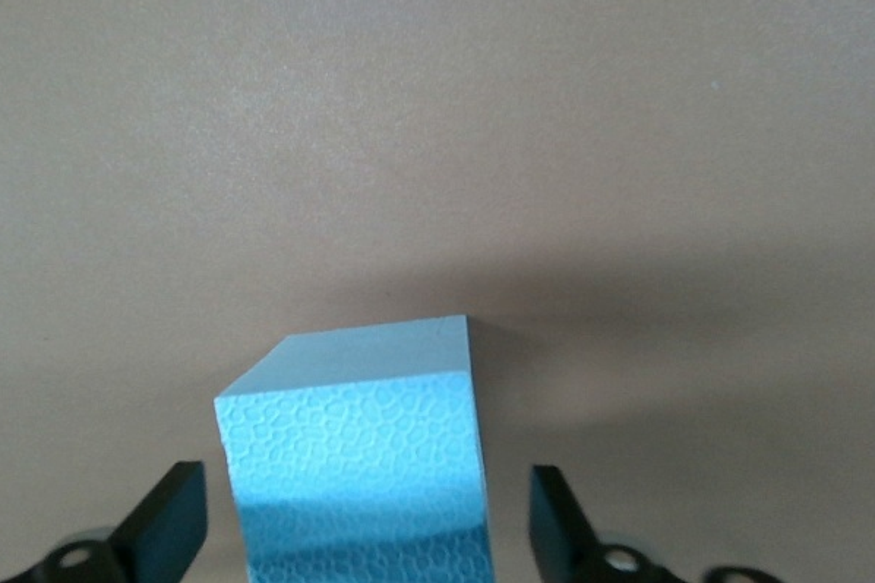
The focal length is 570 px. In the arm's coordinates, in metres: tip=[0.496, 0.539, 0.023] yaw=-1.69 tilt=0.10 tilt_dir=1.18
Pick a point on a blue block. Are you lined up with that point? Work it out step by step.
Blue block: at (350, 429)
Spot straight below the gripper: (373, 478)
Gap right in the image: about 0.001 m
Gap up in the image: about 0.028 m
Image right, in the arm's axes = (cos(yaw), sin(yaw)) = (cos(-1.69), sin(-1.69)) = (-0.119, -0.993)
Image up, in the arm's axes = (-sin(yaw), cos(yaw)) = (0.993, -0.119)
Move = gap right * image right + gap up * image up = 0.001 * (-0.119, -0.993) + 0.028 * (0.993, -0.119) = (0.028, -0.004) m
Target = tip + move = (0.496, 0.539) + (0.028, -0.004) = (0.524, 0.535) m
Length of the move = sqrt(0.028^2 + (-0.004)^2) = 0.028 m
Lined up (within 0.02 m)? 0.028 >= 0.02, so no
